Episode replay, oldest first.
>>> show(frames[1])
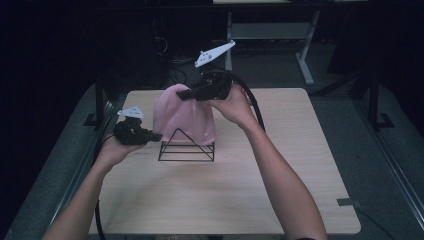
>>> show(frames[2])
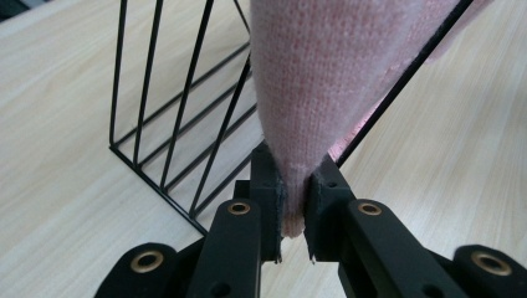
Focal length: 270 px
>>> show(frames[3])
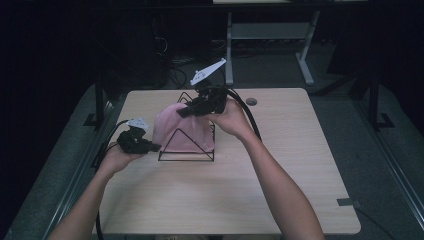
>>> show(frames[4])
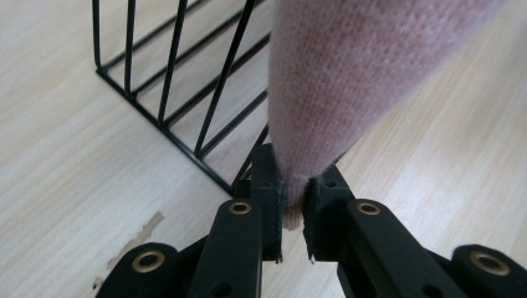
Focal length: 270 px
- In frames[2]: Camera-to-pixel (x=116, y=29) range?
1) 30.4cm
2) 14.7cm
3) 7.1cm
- 1) 30.4cm
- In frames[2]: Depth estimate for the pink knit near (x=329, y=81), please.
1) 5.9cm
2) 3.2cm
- 1) 5.9cm
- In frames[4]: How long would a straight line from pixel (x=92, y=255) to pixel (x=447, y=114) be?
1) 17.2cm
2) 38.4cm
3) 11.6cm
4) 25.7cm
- 4) 25.7cm
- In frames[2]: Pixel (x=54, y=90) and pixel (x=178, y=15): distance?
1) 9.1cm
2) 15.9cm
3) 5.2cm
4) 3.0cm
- 2) 15.9cm
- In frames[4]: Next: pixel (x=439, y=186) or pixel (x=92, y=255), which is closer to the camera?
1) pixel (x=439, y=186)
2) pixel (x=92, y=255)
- 2) pixel (x=92, y=255)
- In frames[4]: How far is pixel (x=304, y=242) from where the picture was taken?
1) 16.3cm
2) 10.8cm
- 1) 16.3cm
